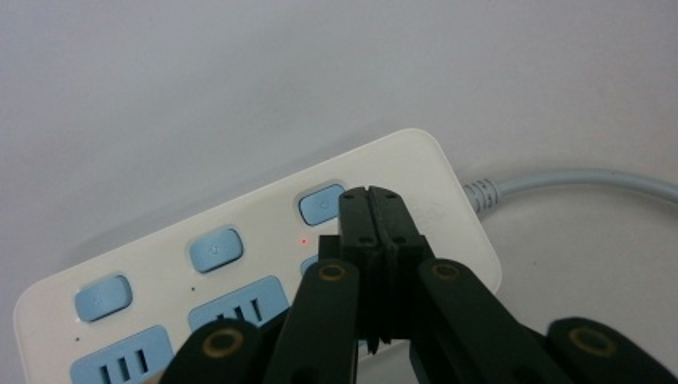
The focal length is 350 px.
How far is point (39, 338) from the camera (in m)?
0.119
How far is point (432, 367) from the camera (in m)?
0.067
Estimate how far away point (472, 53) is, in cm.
17.5
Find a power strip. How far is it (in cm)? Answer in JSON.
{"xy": [240, 240], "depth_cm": 12.5}
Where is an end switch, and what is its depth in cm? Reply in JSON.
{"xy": [322, 204], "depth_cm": 12.8}
